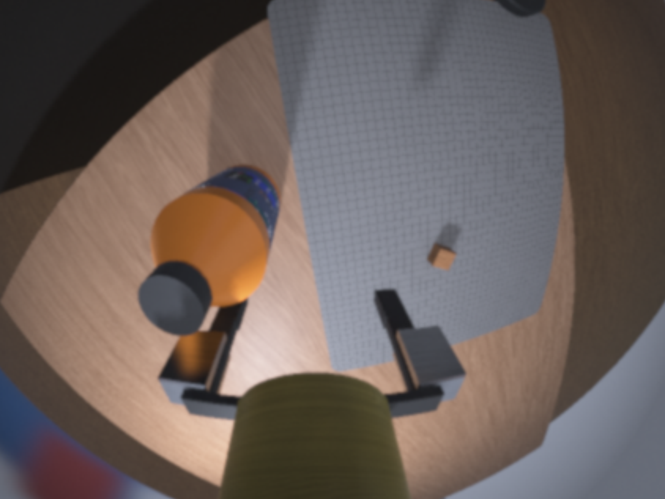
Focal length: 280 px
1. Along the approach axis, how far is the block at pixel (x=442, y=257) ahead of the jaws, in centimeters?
7.8 cm ahead.
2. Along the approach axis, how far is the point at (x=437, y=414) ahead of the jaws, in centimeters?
10.3 cm ahead.
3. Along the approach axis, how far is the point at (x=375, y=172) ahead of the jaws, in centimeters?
9.2 cm ahead.
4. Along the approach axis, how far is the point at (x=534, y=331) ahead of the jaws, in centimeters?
10.5 cm ahead.
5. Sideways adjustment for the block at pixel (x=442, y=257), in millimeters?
Around 133 mm to the right.
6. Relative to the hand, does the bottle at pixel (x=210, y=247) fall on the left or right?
Left, no doubt.
